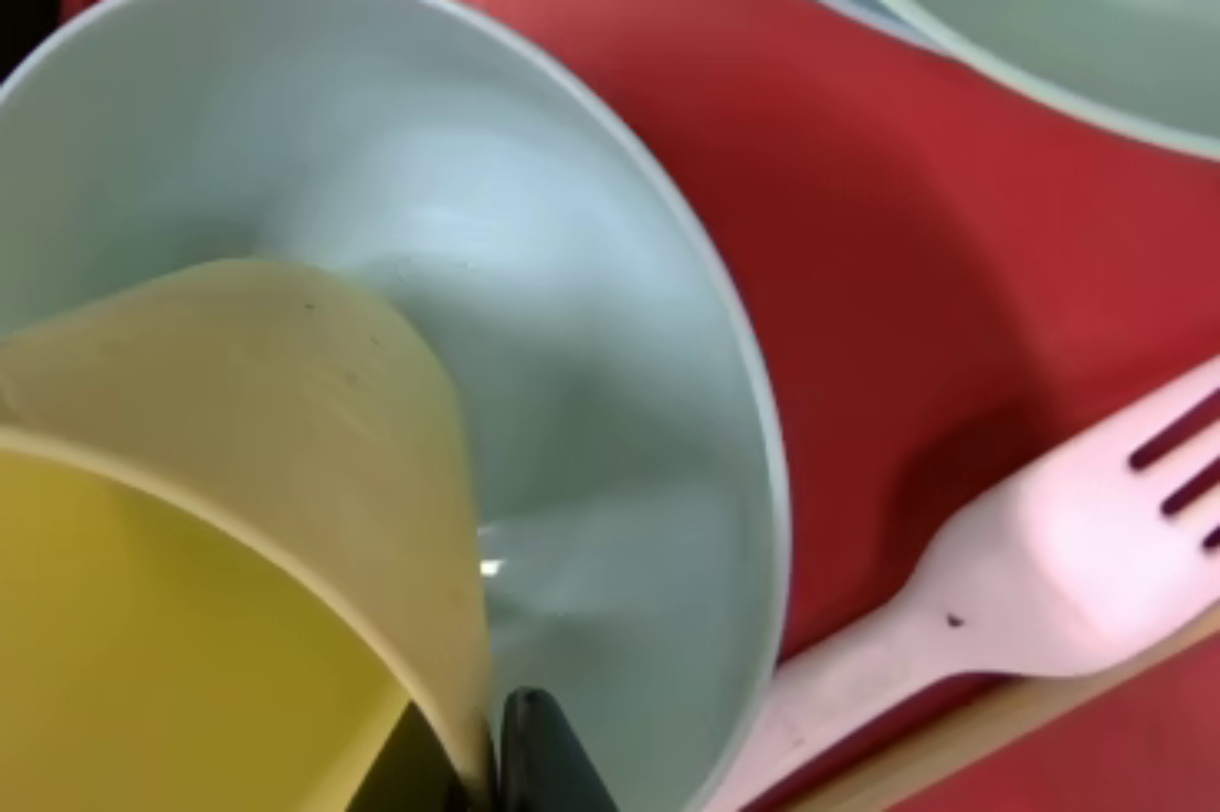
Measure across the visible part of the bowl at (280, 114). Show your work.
Actual span ~ 10.6 cm
Edges: (20, 69), (783, 573)
Apparent span = sqrt((783 - 20)**2 + (573 - 69)**2) = 914 px
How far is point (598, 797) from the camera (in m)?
0.072
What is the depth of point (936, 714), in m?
0.147
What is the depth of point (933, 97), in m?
0.132
